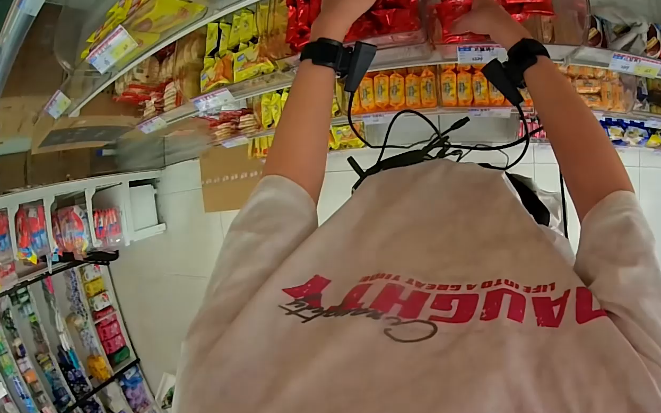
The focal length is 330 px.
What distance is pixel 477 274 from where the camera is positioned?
270 mm

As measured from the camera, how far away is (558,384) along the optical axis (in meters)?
0.148

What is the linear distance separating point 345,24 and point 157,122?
0.572 m

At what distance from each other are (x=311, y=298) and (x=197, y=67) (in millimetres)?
633

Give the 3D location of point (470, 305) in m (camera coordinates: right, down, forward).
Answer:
(0.110, 0.080, 0.235)

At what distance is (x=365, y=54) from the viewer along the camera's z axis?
392mm

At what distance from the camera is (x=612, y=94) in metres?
0.544

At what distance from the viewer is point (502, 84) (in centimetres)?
36.1

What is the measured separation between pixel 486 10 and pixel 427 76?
15.75 inches

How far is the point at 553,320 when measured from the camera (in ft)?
0.662

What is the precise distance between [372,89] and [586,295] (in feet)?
2.289

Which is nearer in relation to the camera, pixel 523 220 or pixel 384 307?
pixel 384 307

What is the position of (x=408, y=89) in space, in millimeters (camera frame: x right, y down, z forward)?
(178, -291, 751)

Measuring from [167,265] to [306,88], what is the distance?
2051 millimetres

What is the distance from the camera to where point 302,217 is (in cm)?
33.6

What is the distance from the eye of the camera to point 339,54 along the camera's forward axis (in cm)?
38.8

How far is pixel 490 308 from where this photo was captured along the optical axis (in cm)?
22.2

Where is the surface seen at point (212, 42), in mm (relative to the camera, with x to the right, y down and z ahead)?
(-289, -368, 644)

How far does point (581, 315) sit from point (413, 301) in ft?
0.464
